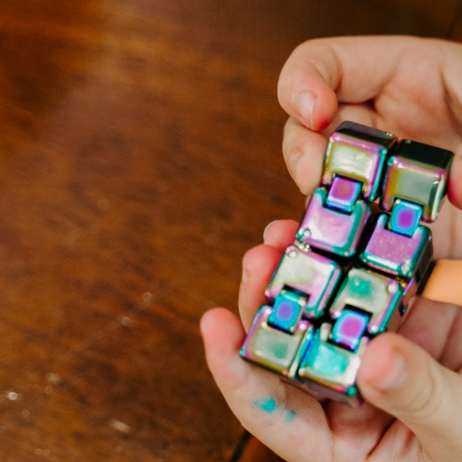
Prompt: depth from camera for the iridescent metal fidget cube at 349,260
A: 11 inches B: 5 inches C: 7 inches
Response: A

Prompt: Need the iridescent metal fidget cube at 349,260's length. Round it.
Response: 3 inches

